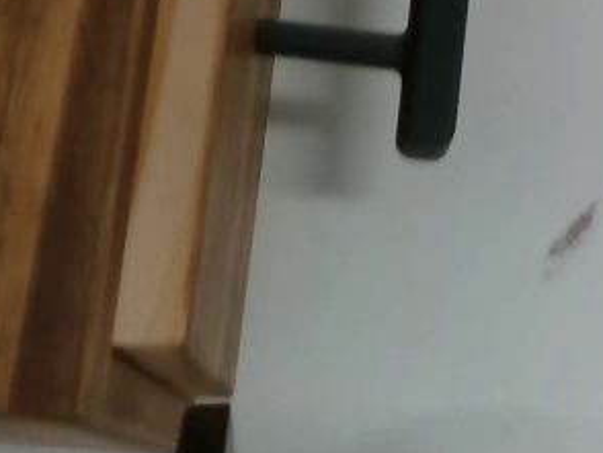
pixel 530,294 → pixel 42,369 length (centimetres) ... 18.0
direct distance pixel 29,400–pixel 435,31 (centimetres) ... 14.8
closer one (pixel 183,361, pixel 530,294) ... pixel 183,361
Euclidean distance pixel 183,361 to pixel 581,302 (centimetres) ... 14.8
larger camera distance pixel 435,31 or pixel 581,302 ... pixel 581,302
